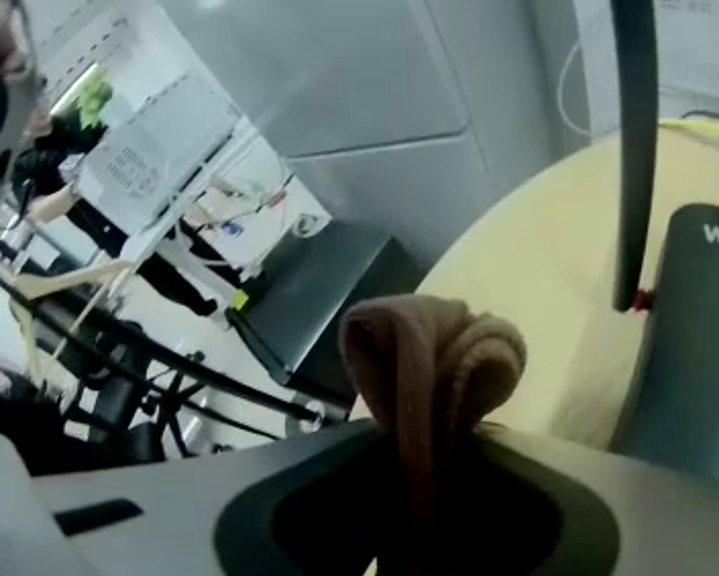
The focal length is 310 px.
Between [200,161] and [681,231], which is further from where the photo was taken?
[200,161]

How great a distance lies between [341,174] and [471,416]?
0.639 metres

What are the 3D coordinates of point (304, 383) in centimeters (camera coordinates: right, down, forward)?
(-12.5, 21.2, 68.2)

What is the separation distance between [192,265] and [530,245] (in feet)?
3.552

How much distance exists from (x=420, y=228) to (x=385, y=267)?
13.1 centimetres

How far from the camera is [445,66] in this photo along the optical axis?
0.327 m

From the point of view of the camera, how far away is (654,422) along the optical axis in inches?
2.94

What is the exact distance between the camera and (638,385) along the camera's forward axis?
85mm

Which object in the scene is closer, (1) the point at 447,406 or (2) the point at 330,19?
(1) the point at 447,406

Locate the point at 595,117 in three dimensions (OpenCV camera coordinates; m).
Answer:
(0.479, -0.358, 0.458)

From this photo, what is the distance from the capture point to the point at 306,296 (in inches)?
29.83

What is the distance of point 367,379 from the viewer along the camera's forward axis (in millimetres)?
95

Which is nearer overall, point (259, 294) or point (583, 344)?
point (583, 344)

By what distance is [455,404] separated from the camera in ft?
0.287

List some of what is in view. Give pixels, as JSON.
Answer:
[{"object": "cloth", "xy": [428, 353]}]

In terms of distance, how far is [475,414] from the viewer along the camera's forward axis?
9.2 centimetres

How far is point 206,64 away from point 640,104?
756mm

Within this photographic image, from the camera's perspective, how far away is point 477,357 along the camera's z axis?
0.289 feet
